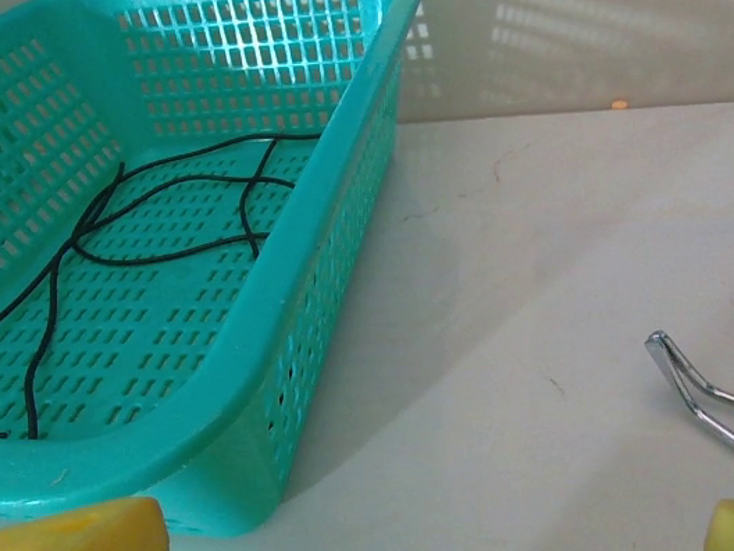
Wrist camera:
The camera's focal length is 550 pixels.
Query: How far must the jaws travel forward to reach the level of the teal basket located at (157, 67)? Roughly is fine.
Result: About 13 in.
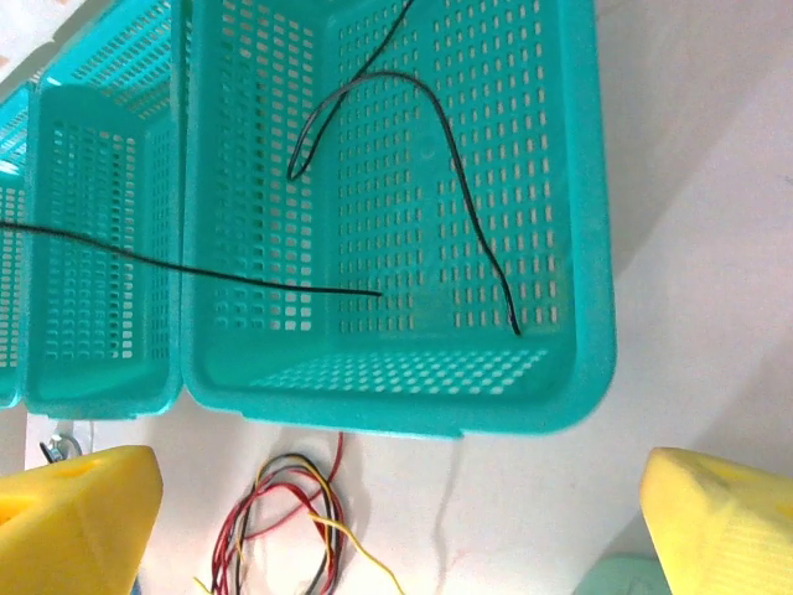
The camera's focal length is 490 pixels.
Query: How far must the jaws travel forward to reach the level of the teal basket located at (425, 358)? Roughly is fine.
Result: About 7 in.
